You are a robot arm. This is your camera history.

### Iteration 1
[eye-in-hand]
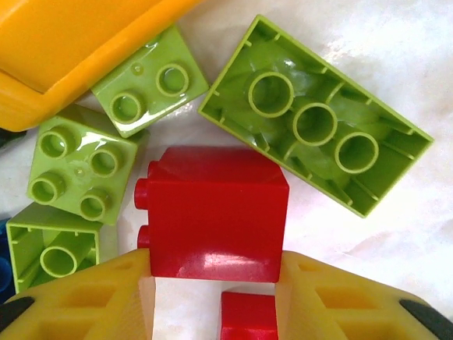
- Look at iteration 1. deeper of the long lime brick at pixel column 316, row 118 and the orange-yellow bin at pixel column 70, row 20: the long lime brick

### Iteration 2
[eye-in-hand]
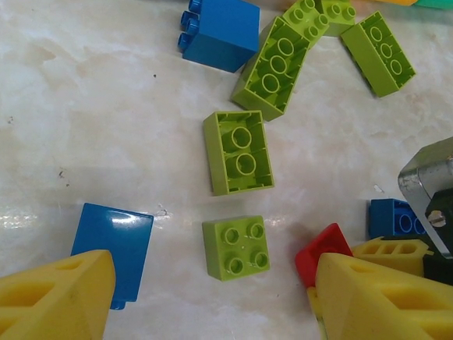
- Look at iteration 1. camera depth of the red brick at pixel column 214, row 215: 8.4 cm
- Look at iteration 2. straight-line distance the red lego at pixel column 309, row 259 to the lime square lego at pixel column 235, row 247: 5.2 cm
